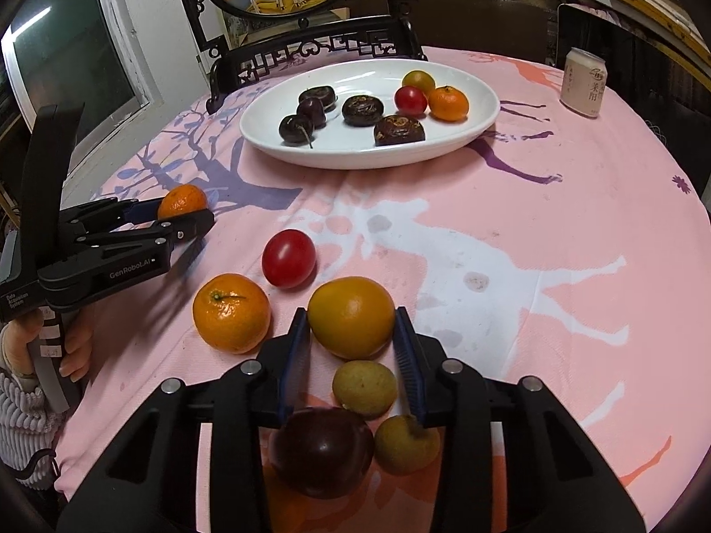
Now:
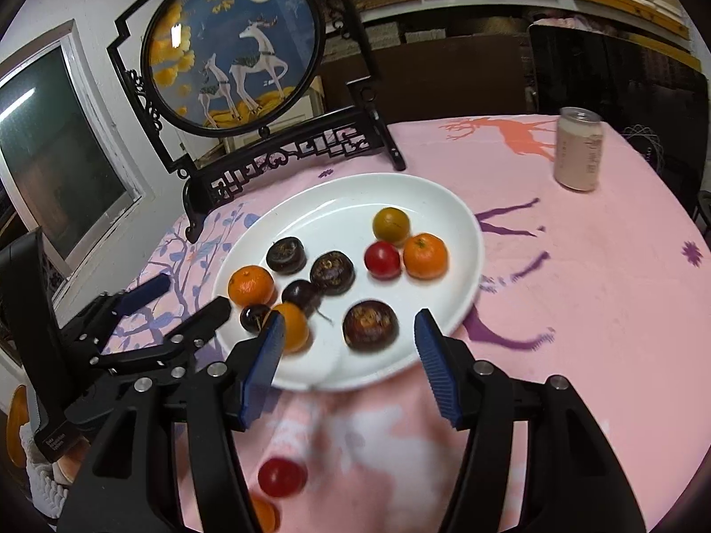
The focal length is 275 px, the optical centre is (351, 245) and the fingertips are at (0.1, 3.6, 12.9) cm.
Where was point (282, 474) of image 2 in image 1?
[293, 252]
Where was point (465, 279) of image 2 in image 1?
[482, 119]
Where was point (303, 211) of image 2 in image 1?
[334, 79]
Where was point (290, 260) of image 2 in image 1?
[323, 98]
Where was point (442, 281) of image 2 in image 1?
[461, 124]
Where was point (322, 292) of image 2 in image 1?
[351, 121]
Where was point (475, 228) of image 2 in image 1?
[493, 94]
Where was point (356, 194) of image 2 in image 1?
[386, 72]
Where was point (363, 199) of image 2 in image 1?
[391, 75]
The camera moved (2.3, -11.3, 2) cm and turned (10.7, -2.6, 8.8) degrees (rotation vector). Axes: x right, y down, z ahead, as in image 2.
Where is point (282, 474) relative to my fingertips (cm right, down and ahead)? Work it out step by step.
Match in image 1: (293, 252)
Lens distortion: too large to triangulate
Depth by eye ≈ 12.1 cm
Right of the camera ≈ -4.3 cm
Down from the camera ≈ 14.1 cm
From the fingertips = (right, down, depth) - fingertips = (-4.3, 14.1, 12.1) - (0.1, 3.6, 12.9) = (-4.4, 10.5, -0.8) cm
Would closing now pinch that exact spot? no
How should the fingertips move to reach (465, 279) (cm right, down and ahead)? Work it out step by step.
Match in image 1: (482, 119)
Lens distortion: too large to triangulate
Depth by eye ≈ 19.0 cm
Right of the camera ≈ 8.5 cm
Down from the camera ≈ 2.5 cm
From the fingertips = (right, down, depth) - fingertips = (8.5, 2.5, 19.0) - (0.1, 3.6, 12.9) = (8.4, -1.1, 6.1) cm
Would closing now pinch that exact spot? no
